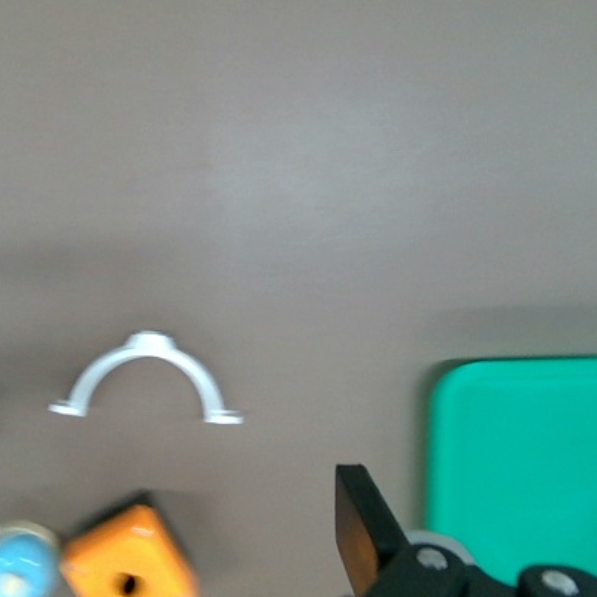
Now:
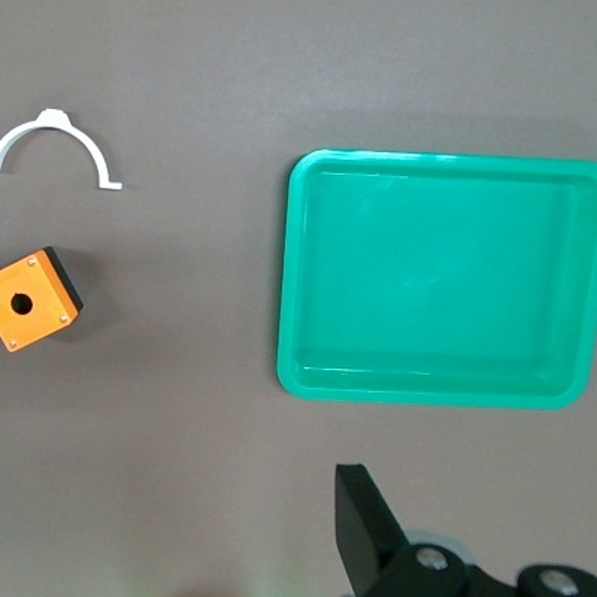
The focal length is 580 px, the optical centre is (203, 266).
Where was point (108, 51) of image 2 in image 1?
[211, 258]
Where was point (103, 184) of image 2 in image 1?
[211, 413]
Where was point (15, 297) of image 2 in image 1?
[116, 577]
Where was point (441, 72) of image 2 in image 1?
[593, 258]
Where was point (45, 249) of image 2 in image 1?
[146, 501]
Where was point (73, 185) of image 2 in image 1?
[175, 417]
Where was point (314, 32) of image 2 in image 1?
[449, 223]
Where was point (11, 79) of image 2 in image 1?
[94, 297]
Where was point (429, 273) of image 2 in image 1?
[594, 484]
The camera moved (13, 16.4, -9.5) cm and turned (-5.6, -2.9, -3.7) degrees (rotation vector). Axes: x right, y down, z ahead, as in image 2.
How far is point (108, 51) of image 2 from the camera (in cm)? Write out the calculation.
Same point in image 1: (211, 258)
Lens distortion: small
With the camera's turn undone = (211, 258) rotated by (5.6, 2.9, 3.7) degrees = (243, 202)
Disparity in y = 202 − 51 = 151 px
Pixels from centre = 202 − 266 = -64 px
Depth = (focal length × move down − pixels from centre × move ahead) / disparity = (580 × 16.4 − (-64) × (-9.5)) / 151 = (9512 − 608) / 151 = 8904 / 151 = 59.0 cm
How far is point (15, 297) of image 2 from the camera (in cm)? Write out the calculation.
Same point in image 1: (116, 577)
Lens distortion: small
With the camera's turn undone = (116, 577) rotated by (5.6, 2.9, 3.7) degrees = (132, 501)
Disparity in y = 501 − 297 = 204 px
Pixels from centre = 501 − 266 = 235 px
Depth = (focal length × move down − pixels from centre × move ahead) / disparity = (580 × 16.4 − 235 × (-9.5)) / 204 = (9512 − (-2232.5)) / 204 = 11744.5 / 204 = 57.6 cm
